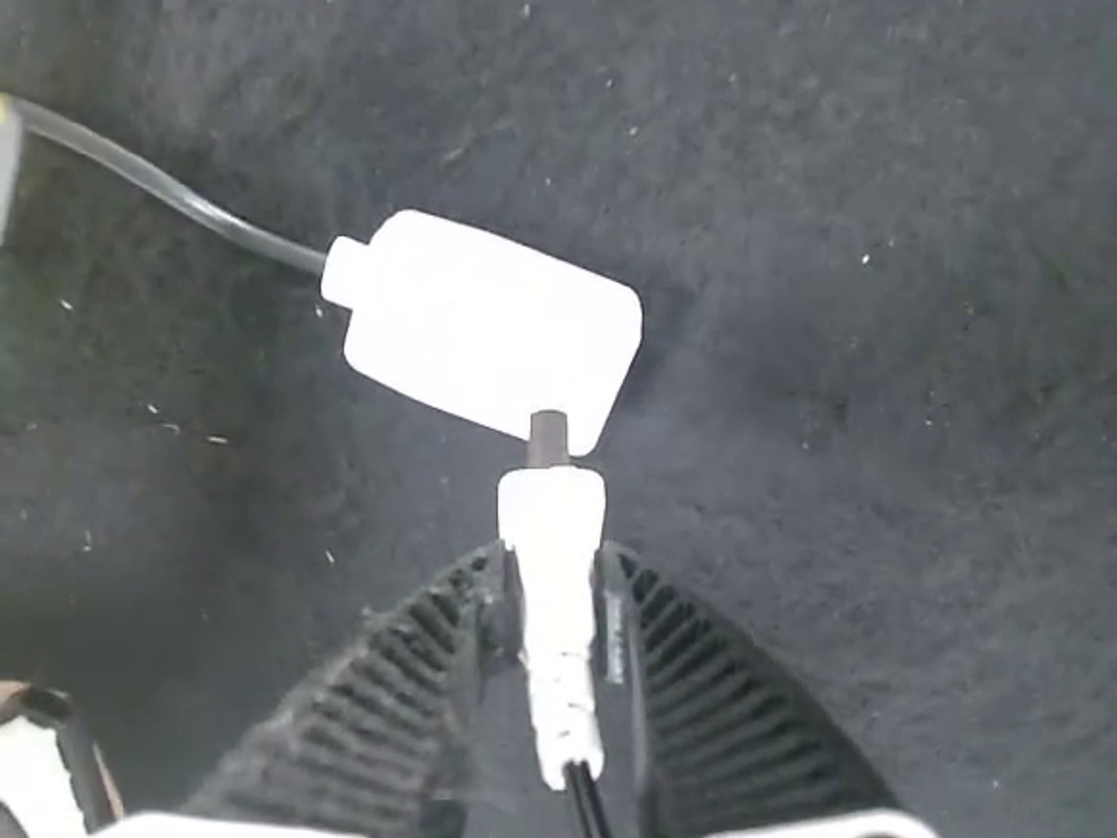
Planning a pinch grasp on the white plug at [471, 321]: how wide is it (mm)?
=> 32 millimeters
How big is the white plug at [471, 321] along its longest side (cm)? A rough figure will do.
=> 6 centimeters
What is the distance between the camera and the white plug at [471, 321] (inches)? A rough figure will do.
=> 6 inches
